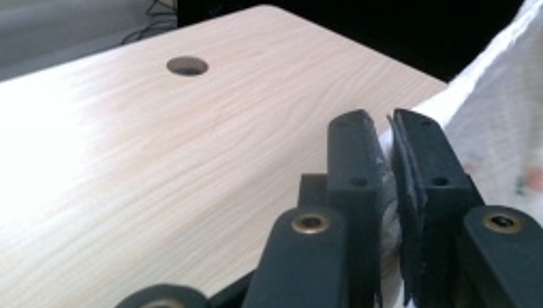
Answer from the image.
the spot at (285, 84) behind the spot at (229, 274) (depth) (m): 0.220
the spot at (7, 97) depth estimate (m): 0.496
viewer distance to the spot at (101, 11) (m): 2.142
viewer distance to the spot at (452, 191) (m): 0.073
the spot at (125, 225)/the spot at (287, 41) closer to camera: spot at (125, 225)
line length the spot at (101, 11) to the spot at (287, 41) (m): 1.726
